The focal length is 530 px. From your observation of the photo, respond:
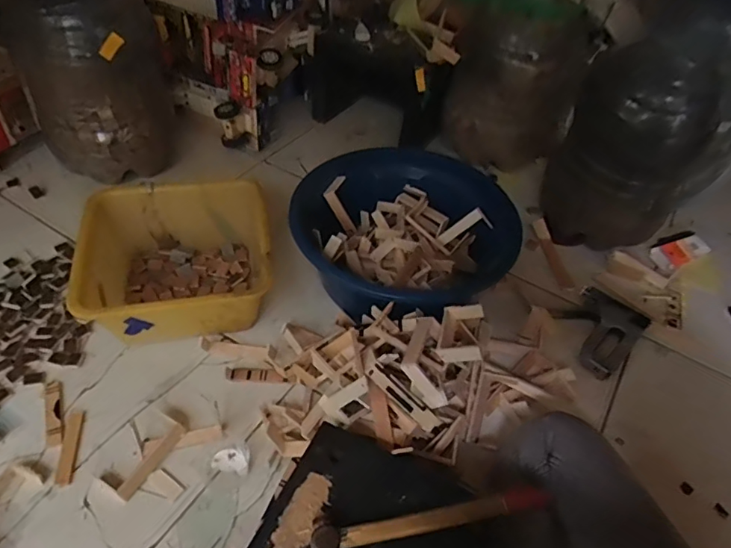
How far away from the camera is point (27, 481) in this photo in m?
0.64

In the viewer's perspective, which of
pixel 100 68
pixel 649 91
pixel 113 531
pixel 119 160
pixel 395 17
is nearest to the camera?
pixel 113 531

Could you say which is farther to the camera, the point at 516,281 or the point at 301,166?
the point at 301,166

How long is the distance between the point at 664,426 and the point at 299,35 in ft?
3.25

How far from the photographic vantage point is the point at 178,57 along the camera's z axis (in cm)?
106.5

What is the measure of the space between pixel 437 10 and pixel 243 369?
33.80 inches

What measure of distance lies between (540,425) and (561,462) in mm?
49

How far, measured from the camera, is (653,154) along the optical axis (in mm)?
855

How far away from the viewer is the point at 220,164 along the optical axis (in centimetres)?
121.6

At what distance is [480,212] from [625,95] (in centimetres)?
27.6

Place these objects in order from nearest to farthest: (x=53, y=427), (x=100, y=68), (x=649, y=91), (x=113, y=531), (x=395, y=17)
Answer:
(x=113, y=531) → (x=53, y=427) → (x=649, y=91) → (x=100, y=68) → (x=395, y=17)

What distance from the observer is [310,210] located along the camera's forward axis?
0.86 m

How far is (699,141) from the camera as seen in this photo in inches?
35.29

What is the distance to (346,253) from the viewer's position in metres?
0.83

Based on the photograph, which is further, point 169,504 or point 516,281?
point 516,281

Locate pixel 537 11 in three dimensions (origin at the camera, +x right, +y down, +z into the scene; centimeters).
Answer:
(39.3, -59.8, 120.1)

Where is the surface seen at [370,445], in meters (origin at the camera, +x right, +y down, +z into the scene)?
(0.006, 0.190, 0.582)

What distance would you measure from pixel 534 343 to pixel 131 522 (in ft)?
1.95

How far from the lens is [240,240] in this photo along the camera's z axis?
0.92 metres

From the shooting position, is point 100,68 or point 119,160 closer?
point 100,68

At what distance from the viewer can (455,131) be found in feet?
3.70

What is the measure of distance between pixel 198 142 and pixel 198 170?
73 millimetres

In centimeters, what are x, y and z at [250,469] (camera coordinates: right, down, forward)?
(-14.5, 24.5, 66.1)
